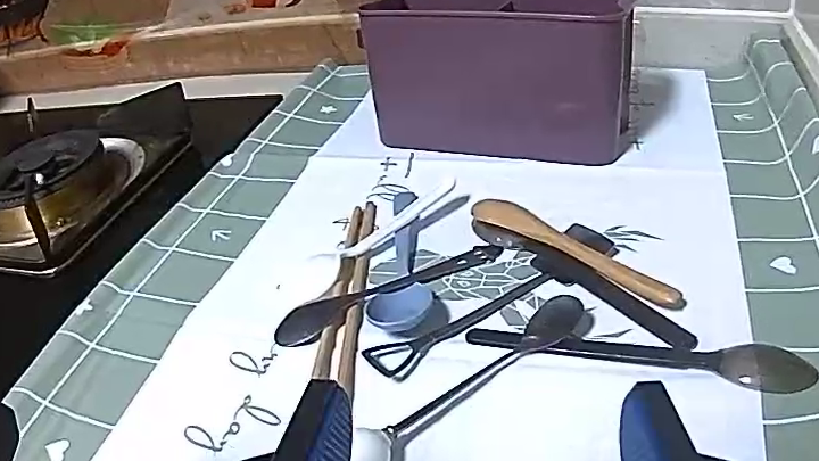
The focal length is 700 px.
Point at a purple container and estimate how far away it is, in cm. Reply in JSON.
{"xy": [472, 70], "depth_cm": 46.7}
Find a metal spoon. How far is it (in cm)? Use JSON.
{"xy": [377, 450], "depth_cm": 27.4}
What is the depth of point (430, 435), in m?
0.29
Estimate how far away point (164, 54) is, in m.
0.72
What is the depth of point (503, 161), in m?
0.49
